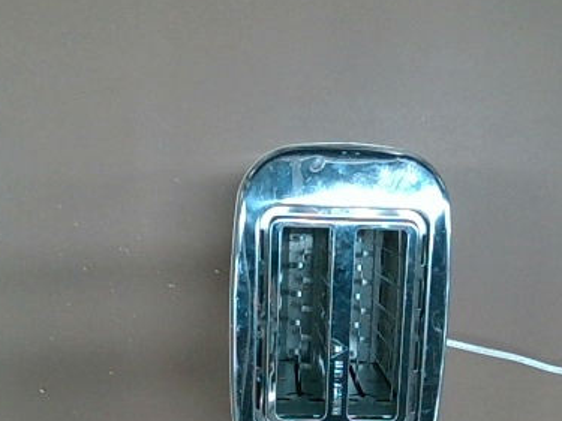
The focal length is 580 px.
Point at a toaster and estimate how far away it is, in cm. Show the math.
Pixel: (339, 334)
Opposite edges: (230, 313), (448, 321)
Size in pixels = sqrt((448 - 230)^2 + (321 - 313)^2) = 218 px
Real size: about 15.6 cm
Depth = focal length * real size / size in pixels = 580 * 15.6 / 218 = 41.5 cm
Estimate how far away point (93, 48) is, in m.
0.546
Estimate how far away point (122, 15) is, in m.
0.543
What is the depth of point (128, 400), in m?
0.594
